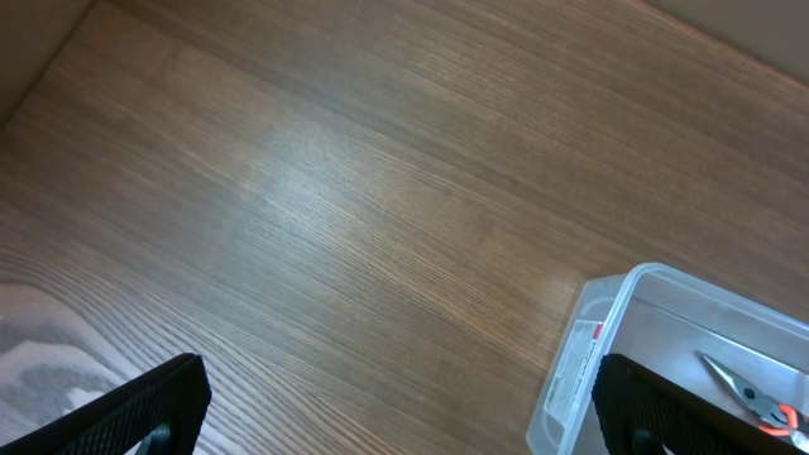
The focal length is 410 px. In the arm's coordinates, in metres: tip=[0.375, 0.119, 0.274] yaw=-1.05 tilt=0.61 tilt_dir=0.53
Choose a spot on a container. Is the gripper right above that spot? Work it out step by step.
Container: pixel (652, 315)
Spot straight below the gripper: (405, 312)
Error right in the picture ≈ 0.230 m
Error up in the picture ≈ -0.001 m
Picture right, in the arm's axes = (cos(yaw), sin(yaw)) = (cos(-1.05), sin(-1.05)) = (0.498, -0.867)
Picture up, in the arm's axes = (-sin(yaw), cos(yaw)) = (0.867, 0.498)
Move = error right * picture right + error up * picture up = 0.230 * (0.498, -0.867) + (-0.001) * (0.867, 0.498) = (0.114, -0.200) m
Goal = tip + move = (0.375, 0.119) + (0.114, -0.200) = (0.489, -0.081) m
Length of the move = sqrt(0.114^2 + (-0.200)^2) = 0.230 m
Lined up (within 0.02 m)? 0.230 >= 0.02, so no
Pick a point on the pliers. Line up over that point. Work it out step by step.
Pliers: pixel (785, 425)
Spot straight below the gripper: (405, 312)
Error right in the picture ≈ 0.330 m
Error up in the picture ≈ -0.094 m
Picture right, in the arm's axes = (cos(yaw), sin(yaw)) = (cos(-1.05), sin(-1.05)) = (0.498, -0.867)
Picture up, in the arm's axes = (-sin(yaw), cos(yaw)) = (0.867, 0.498)
Move = error right * picture right + error up * picture up = 0.330 * (0.498, -0.867) + (-0.094) * (0.867, 0.498) = (0.083, -0.333) m
Goal = tip + move = (0.375, 0.119) + (0.083, -0.333) = (0.458, -0.214) m
Length of the move = sqrt(0.083^2 + (-0.333)^2) = 0.343 m
Lined up before moving (within 0.02 m)? 0.343 >= 0.02, so no
